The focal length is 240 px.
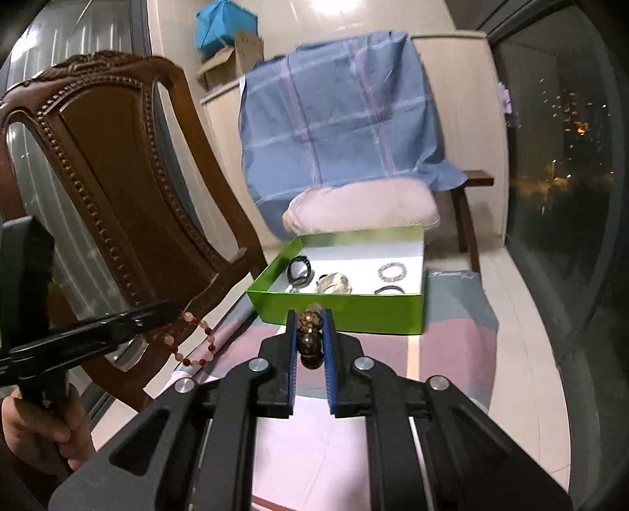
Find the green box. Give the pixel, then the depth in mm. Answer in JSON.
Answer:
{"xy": [355, 311], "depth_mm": 318}

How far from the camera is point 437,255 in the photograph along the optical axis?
1144 millimetres

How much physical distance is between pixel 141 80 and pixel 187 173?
3.297 ft

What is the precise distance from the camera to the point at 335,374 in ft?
0.236

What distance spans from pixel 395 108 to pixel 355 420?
42.69 inches

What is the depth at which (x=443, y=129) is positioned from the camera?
0.863m

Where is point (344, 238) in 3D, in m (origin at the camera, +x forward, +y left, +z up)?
(0.498, -0.062, 0.034)

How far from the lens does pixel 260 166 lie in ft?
3.579

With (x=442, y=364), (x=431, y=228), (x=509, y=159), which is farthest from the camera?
(x=509, y=159)

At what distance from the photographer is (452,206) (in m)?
1.036

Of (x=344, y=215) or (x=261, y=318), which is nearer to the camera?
(x=261, y=318)

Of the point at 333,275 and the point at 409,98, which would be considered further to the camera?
the point at 409,98

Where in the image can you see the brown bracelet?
(311,335)

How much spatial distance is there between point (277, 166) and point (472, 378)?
1098mm

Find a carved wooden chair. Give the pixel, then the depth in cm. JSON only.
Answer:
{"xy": [117, 188], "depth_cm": 26.0}

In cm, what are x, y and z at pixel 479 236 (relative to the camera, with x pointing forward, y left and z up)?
(106.5, -86.4, 9.9)

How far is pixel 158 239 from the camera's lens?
1.047 ft

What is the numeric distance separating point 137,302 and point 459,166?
122.0 cm

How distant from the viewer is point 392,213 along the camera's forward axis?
1.623 feet

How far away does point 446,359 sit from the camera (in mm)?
248
